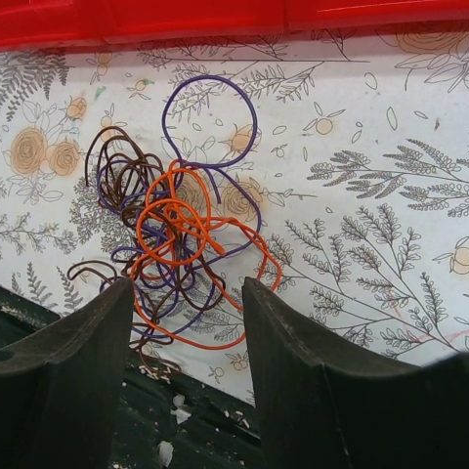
[request] Under 200 mm from my fingertips to the red tray located at <2, 24>? Answer yes or no.
[reply] No
